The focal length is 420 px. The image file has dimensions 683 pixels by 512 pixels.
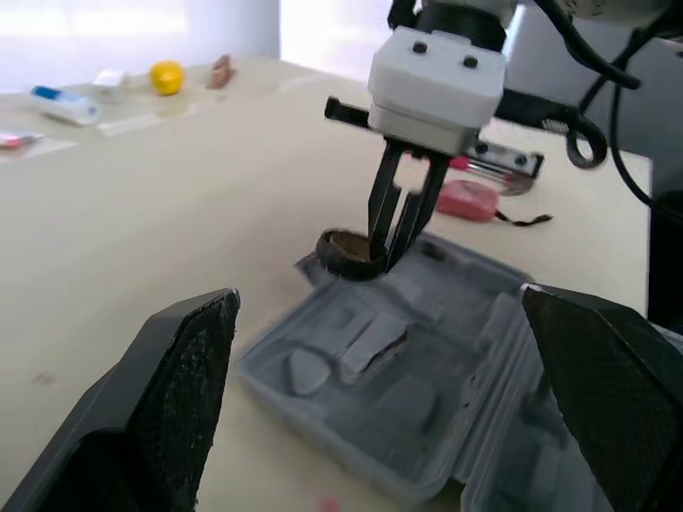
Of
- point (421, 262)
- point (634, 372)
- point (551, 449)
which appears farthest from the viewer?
point (421, 262)

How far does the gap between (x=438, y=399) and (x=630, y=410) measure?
16.8cm

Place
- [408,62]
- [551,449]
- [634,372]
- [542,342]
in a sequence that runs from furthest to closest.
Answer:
[551,449] → [408,62] → [542,342] → [634,372]

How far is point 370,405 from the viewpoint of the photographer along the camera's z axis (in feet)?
0.710

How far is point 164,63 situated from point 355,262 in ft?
1.883

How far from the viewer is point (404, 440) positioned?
20.3 centimetres

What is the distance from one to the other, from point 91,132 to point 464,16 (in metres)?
0.475

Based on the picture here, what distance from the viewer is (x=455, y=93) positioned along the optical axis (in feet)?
0.446

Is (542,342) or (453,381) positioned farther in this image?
(453,381)

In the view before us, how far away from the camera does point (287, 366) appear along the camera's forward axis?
8.93 inches

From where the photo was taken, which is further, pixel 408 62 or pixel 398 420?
pixel 398 420

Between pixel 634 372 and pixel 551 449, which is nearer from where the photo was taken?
pixel 634 372

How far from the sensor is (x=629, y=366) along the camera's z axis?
2.57 inches

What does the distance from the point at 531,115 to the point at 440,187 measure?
5.3 centimetres

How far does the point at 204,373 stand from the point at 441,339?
20.3 centimetres

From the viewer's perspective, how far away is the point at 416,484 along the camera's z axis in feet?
0.588

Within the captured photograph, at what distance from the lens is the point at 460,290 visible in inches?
11.93

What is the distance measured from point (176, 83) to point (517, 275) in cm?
57.2

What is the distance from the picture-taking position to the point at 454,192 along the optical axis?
16.33 inches

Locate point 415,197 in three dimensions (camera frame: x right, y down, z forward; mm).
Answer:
(36, -30, 211)

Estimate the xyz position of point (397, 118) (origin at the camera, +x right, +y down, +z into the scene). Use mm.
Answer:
(19, -50, 149)

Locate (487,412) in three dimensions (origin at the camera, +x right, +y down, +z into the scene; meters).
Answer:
(0.071, 0.077, 0.208)

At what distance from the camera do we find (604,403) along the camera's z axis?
7.1cm
